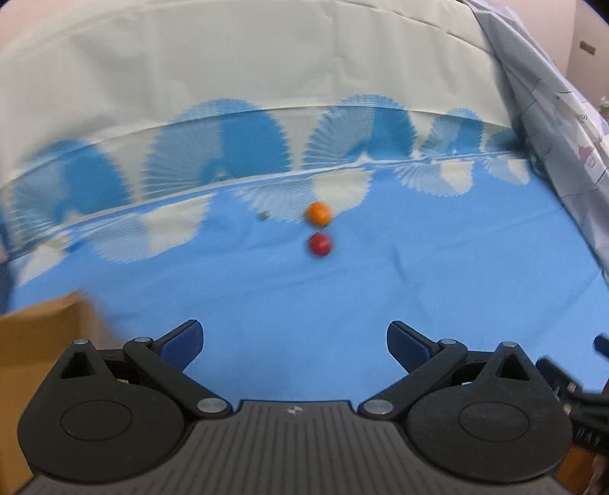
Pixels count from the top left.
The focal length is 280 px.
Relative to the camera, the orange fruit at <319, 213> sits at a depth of 0.425 m.
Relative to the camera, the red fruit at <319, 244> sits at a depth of 0.394 m.
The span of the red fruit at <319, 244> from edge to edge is 0.036 m.
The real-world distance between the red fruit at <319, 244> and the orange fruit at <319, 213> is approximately 0.057 m.
